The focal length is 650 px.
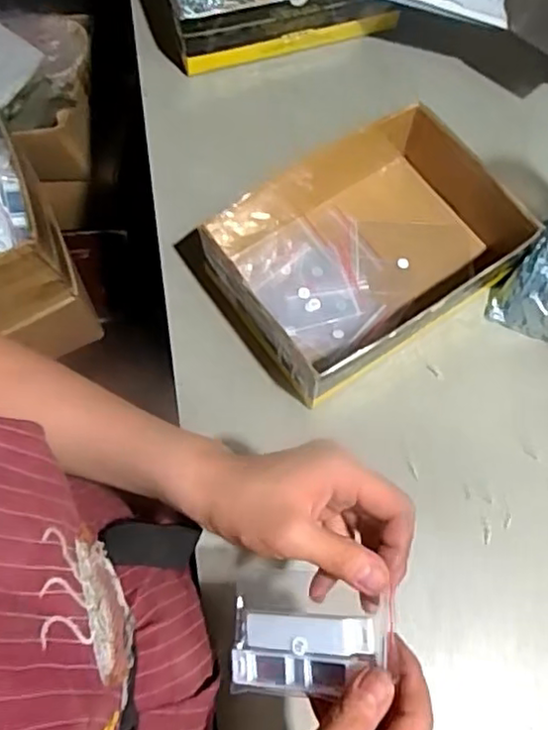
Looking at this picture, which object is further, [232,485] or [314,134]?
[314,134]

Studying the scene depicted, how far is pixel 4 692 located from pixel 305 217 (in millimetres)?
492

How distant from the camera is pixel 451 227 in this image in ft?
2.091

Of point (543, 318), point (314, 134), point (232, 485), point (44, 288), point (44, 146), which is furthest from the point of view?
point (44, 146)

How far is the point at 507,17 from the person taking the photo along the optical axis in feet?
2.086

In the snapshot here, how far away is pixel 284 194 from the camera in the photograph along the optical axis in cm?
62.1

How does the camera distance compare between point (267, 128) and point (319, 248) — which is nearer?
point (319, 248)

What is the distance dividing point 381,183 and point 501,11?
0.679ft

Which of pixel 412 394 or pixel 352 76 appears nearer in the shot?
pixel 412 394

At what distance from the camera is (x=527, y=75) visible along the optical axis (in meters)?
0.703

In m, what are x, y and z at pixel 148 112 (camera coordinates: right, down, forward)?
(-0.133, -0.267, 0.687)

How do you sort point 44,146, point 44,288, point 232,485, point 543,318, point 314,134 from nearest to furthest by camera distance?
point 232,485 < point 543,318 < point 314,134 < point 44,288 < point 44,146

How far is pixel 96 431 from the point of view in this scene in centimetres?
39.1

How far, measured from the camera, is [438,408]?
572 millimetres

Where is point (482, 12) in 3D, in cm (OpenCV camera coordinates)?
(20.5, -34.8, 63.6)

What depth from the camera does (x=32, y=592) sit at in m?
0.281

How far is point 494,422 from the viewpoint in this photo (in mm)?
567

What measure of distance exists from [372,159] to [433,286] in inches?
5.53

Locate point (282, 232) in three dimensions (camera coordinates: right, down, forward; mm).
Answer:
(9, -128, 625)

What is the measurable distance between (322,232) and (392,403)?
0.181 metres

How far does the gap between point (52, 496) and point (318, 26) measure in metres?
0.591

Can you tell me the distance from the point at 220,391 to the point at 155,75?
36.5 cm

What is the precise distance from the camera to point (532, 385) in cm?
57.7
